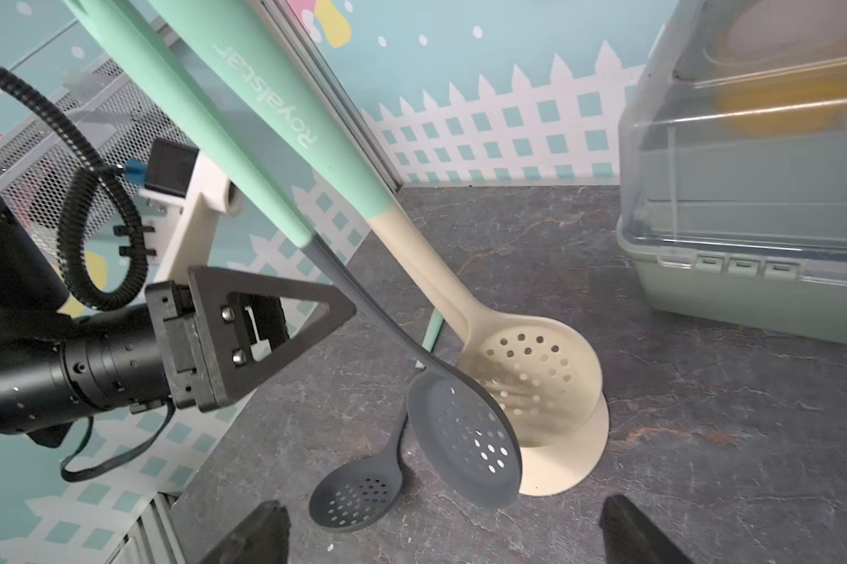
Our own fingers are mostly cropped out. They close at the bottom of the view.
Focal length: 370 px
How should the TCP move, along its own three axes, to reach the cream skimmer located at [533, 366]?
6.4 centimetres right, 6.1 centimetres down, 16.6 centimetres forward
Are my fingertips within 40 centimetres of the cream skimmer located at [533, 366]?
Yes
